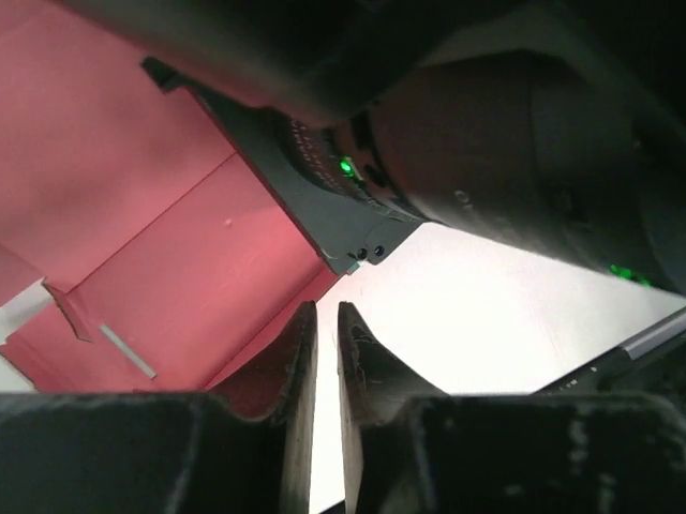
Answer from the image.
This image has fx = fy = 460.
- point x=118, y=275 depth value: 0.216 m.
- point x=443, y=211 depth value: 0.082 m.
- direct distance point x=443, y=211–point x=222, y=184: 0.175 m.
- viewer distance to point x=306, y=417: 0.085 m.
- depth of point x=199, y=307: 0.228 m.
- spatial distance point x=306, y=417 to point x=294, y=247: 0.165 m.
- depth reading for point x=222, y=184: 0.235 m.
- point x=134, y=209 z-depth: 0.209 m.
